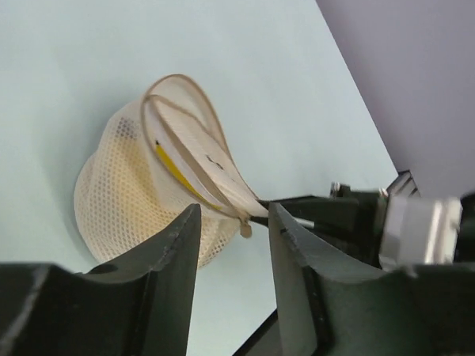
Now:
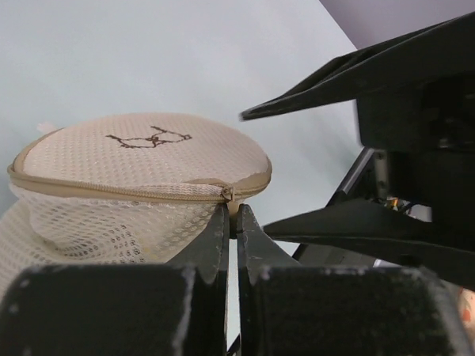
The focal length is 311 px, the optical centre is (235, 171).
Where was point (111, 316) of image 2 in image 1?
on the gripper
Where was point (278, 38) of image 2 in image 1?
[303, 87]
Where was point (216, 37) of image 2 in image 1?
[245, 68]
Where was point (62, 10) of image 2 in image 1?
out of view
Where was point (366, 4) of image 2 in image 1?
[391, 79]
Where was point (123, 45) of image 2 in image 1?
[150, 49]
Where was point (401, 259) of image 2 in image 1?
moved
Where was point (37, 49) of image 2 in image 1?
[60, 26]
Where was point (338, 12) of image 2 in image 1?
[362, 79]
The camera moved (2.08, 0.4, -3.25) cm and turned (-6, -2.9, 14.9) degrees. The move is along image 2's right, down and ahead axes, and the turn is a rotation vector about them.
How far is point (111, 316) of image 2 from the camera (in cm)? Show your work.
Match in image 1: it moves with the camera, so can't triangulate
Depth ~ 3.1 cm
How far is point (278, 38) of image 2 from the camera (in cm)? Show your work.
Match in image 1: (303, 87)
Lens distortion: small
Without the rotation = (303, 87) rotated by (6, 2.9, -14.9) degrees = (293, 32)
Shift in x = 293 - 278 = 15 px
Pixels from centre = 293 - 235 = 58 px
Depth = (focal length * move right - pixels from centre * move ahead) / shift = (311 * 2.08 - 58 * (-3.25)) / 15 = (646.88 - (-188.5)) / 15 = 835.38 / 15 = 55.7 cm
